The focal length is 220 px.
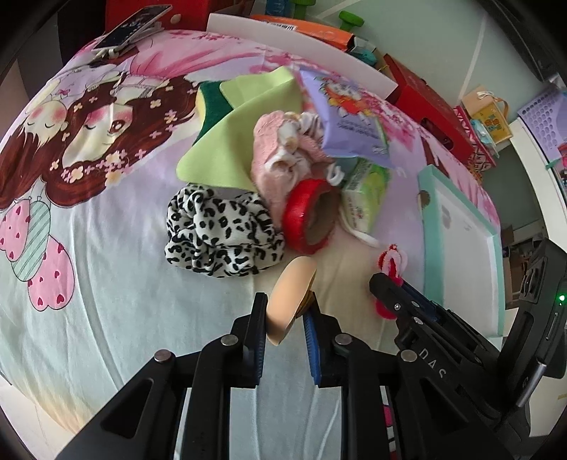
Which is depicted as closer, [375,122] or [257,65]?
[375,122]

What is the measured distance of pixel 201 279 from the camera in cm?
14.0

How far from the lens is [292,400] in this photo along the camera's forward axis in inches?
5.30

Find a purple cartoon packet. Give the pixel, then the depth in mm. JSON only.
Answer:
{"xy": [348, 116], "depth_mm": 132}

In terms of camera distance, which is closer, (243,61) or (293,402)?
(293,402)

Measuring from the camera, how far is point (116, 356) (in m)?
0.102

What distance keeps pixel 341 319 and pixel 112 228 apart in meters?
0.194

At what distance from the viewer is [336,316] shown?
166mm

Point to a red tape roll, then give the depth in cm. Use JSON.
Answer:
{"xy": [307, 215], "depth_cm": 14.2}

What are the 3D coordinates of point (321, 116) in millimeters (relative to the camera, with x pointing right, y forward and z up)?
(27, 127, 86)

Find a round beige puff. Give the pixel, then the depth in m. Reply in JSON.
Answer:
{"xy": [288, 300], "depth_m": 0.093}

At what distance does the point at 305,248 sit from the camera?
0.152 meters

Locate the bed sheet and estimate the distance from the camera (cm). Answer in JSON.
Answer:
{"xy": [105, 283], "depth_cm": 11.4}

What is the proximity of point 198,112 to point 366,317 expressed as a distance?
0.826 feet

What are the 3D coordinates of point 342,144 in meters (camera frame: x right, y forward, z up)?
(0.039, 0.127, 0.065)

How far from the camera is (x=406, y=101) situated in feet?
1.234

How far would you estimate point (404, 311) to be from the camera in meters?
0.127

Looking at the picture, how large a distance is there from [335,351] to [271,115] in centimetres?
14.6

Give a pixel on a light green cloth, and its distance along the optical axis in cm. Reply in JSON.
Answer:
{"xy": [241, 134], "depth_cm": 13.1}

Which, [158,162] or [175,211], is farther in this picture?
[158,162]

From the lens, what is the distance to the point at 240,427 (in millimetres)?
115

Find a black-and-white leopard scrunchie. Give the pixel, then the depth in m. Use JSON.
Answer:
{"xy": [223, 233], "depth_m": 0.113}

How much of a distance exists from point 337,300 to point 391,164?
117 mm
